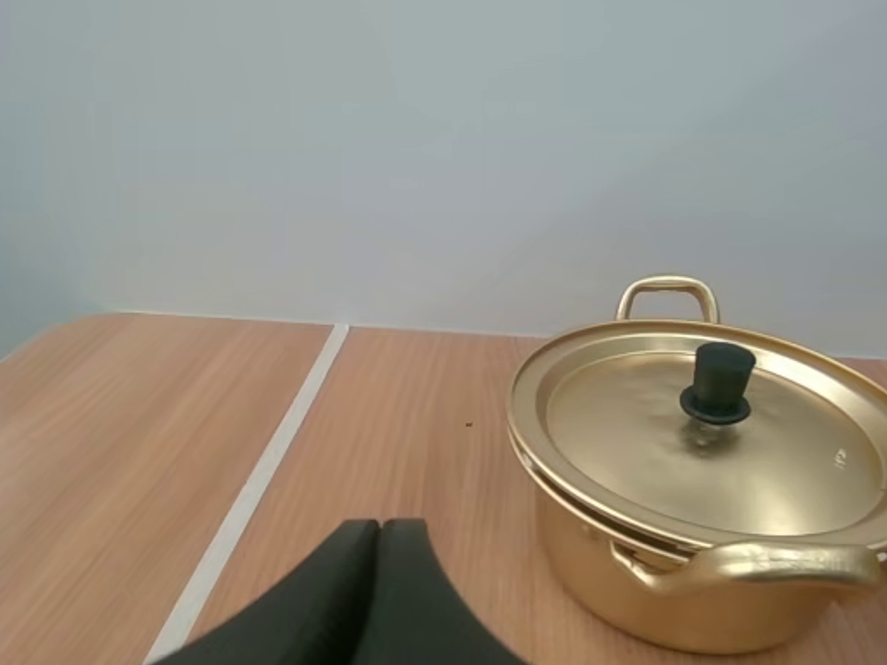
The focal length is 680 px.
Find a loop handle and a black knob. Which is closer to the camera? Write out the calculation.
Loop handle: at (754, 567), depth ≈ 19.1 cm
Black knob: at (720, 380), depth ≈ 26.5 cm
Depths: 19.1 < 26.5
Closer to the camera: loop handle
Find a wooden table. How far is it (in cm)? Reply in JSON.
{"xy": [75, 493], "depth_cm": 35.2}
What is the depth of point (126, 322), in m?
0.532
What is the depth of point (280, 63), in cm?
42.0
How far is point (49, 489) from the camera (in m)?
0.353
